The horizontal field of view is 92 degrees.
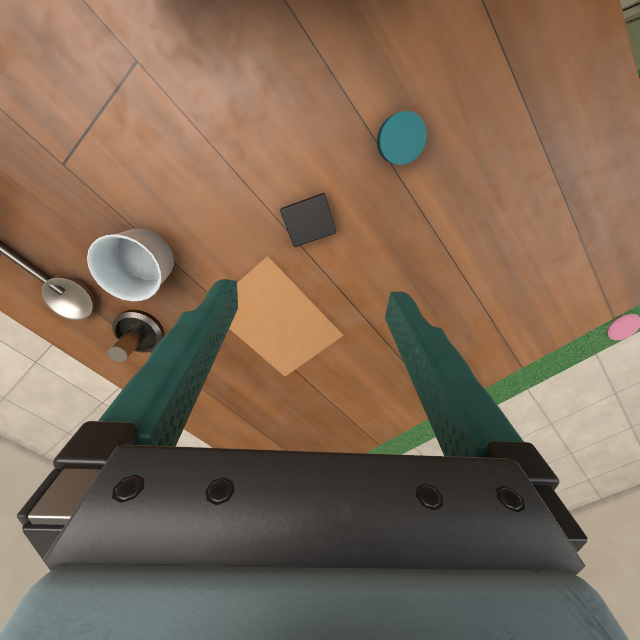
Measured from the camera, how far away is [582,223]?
0.387 meters

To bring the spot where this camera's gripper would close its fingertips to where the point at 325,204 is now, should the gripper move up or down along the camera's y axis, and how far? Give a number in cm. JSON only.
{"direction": "up", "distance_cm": 12.3}

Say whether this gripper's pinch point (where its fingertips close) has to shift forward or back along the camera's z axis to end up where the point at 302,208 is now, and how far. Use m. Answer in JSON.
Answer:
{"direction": "forward", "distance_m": 0.192}

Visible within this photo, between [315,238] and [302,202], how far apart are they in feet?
0.145

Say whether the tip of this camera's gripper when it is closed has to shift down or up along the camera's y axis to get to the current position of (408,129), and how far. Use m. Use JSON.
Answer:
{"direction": "up", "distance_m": 0.184}

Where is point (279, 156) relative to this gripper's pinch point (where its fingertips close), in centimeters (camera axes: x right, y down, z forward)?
(-4.2, -17.1, 17.5)

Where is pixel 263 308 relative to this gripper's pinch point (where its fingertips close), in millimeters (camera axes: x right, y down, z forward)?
(-76, -5, 264)

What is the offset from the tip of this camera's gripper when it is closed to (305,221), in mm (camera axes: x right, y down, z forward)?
(-14, -106, 199)

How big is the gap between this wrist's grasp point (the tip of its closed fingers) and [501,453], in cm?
11.3

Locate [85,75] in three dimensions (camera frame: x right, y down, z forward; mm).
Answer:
(-232, -242, 305)

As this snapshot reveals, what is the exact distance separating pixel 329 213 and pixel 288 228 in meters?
0.052

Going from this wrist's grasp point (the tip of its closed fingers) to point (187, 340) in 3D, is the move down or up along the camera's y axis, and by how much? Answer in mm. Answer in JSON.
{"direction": "down", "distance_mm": 18}

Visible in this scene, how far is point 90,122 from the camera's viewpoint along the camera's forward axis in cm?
32.4

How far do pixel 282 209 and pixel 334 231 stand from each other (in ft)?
0.218

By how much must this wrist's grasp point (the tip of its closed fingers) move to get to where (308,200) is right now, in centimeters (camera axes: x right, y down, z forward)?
(-1.0, -12.7, 18.8)

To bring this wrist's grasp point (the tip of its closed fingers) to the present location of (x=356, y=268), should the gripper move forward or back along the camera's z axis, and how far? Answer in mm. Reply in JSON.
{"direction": "forward", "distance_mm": 242}

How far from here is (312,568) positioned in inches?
1.77

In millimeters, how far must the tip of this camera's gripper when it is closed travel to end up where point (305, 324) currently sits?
280

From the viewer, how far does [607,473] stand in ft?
6.415

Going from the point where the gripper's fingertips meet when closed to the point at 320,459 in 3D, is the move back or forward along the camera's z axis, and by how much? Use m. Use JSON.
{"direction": "back", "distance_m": 0.108}
